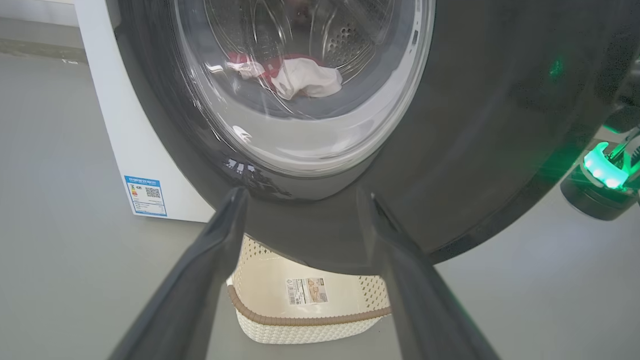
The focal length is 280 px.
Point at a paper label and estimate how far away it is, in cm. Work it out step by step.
Pixel: (306, 288)
Endpoints: (287, 292), (325, 289)
Span in pixels = √((325 − 287)² + (292 − 289)²) = 38 px
True span ≈ 8.0 cm
Depth = focal length × true span ÷ span in pixels = 280 × 8.0 ÷ 38 = 58.9 cm
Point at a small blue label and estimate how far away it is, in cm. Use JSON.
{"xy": [145, 188], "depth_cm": 56.3}
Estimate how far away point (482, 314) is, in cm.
60.1
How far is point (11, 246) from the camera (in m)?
0.525
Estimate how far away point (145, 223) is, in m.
0.631
